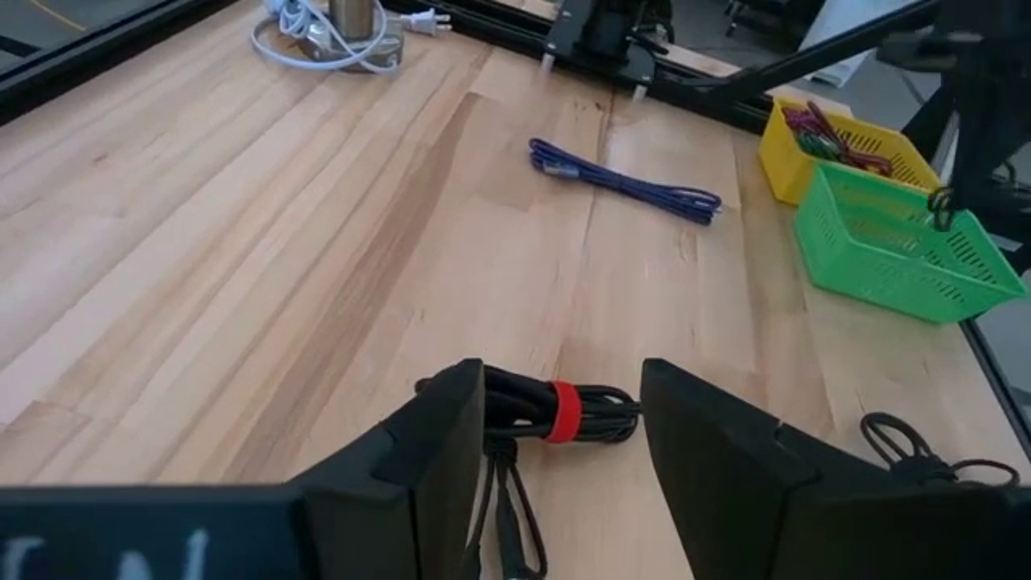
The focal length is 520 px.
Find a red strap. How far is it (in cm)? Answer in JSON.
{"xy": [571, 408], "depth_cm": 25.6}
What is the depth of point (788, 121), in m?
0.48
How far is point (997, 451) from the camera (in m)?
0.36
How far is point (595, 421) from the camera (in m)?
0.27
